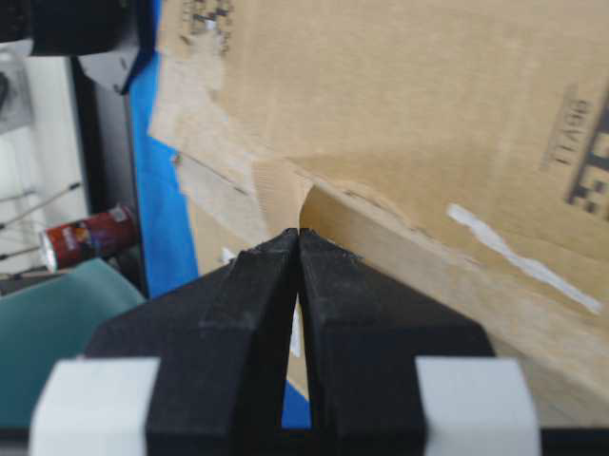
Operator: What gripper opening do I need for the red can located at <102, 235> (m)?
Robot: 0.05 m or so.
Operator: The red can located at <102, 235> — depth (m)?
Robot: Roughly 0.76 m from the viewpoint.
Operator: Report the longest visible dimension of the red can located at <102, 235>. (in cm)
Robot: Roughly 12 cm.
